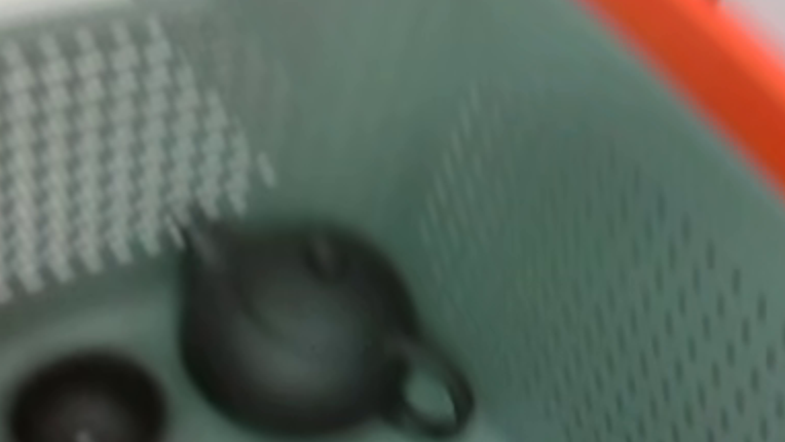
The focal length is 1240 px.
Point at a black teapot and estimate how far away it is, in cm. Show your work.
Position in the image: (301, 340)
Opposite edges: (181, 327), (417, 333)
Apparent size = sqrt((417 - 181)**2 + (333 - 327)**2) = 236 px
Real size ~ 7.6 cm
Distance = focal length * real size / apparent size = 1240 * 7.6 / 236 = 39.9 cm
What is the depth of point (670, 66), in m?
0.331
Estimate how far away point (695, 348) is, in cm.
34.8
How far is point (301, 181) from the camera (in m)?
0.424
